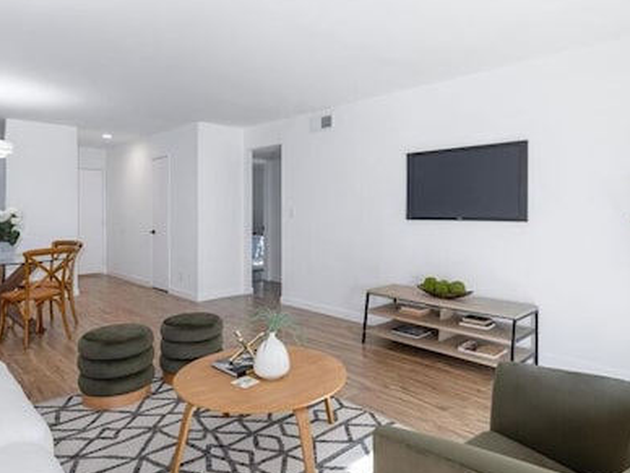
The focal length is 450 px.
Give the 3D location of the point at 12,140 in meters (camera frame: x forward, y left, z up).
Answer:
(6.04, 3.97, 1.27)

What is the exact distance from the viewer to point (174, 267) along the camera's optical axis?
22.1 ft

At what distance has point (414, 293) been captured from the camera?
4030 millimetres

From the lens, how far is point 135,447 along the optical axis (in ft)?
7.98

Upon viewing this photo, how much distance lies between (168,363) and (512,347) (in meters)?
2.43

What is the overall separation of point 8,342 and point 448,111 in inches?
183

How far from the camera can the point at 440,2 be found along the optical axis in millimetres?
2540

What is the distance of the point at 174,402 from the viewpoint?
9.72ft

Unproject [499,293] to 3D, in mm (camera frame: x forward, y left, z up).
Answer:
(3791, -1581, -481)

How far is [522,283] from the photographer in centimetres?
365

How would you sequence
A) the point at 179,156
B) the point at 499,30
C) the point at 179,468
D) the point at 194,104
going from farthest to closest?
the point at 179,156 > the point at 194,104 > the point at 499,30 > the point at 179,468

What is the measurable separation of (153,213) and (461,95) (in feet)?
17.2

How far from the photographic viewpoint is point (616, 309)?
3145mm

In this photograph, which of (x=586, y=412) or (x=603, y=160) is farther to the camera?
(x=603, y=160)

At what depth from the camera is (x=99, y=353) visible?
111 inches

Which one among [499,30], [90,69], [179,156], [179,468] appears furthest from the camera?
[179,156]

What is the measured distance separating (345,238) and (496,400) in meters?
3.45

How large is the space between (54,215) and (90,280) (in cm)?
184

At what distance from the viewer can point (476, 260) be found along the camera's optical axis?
3941 millimetres

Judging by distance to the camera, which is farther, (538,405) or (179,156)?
(179,156)

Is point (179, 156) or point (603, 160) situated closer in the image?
point (603, 160)

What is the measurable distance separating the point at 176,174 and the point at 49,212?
176 centimetres

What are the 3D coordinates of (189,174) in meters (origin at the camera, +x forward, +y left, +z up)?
(6.33, 1.75, 0.87)
